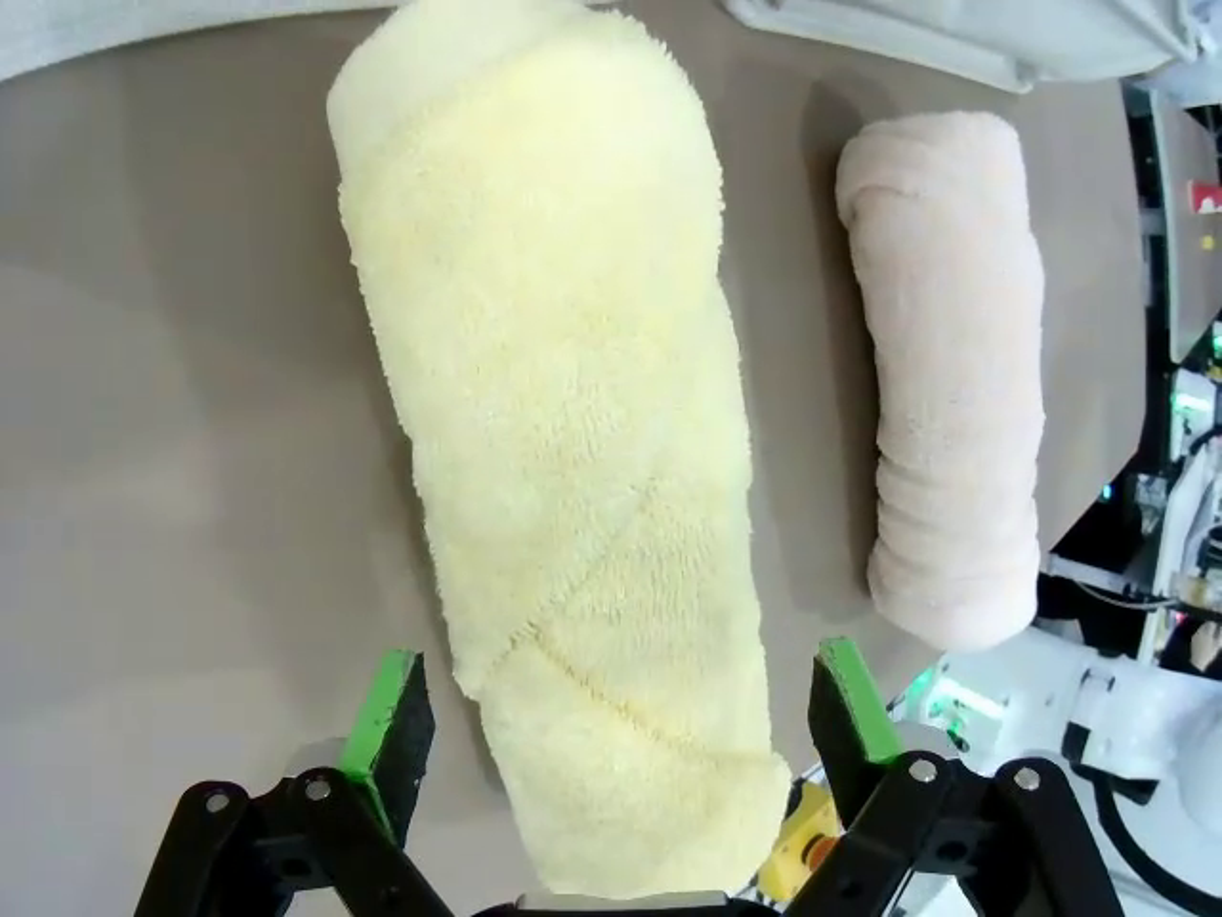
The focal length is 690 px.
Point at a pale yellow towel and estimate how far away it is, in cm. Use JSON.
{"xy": [571, 438], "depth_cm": 12.7}
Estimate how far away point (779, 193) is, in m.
0.234
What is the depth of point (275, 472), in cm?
15.6
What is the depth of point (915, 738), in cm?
10.3
